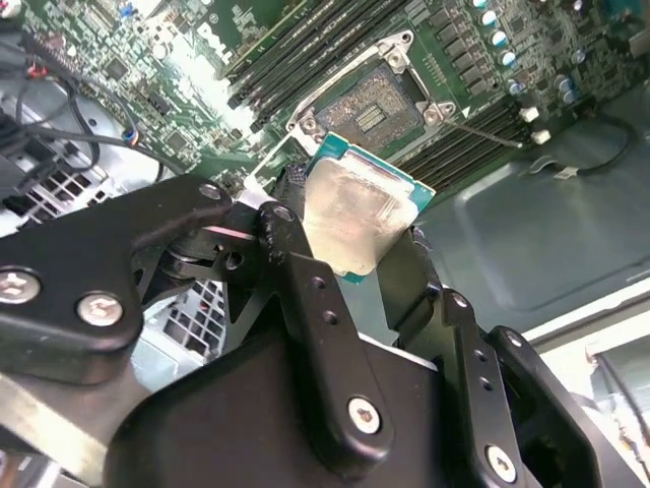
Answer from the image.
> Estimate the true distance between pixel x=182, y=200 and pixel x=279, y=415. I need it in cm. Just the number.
5.5
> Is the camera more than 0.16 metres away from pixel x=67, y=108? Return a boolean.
true
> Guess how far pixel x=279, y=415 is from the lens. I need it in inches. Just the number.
2.5
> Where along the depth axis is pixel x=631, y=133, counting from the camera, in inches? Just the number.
9.4
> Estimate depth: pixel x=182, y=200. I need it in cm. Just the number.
9.5
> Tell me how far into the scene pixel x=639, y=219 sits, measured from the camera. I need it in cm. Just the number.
20.6
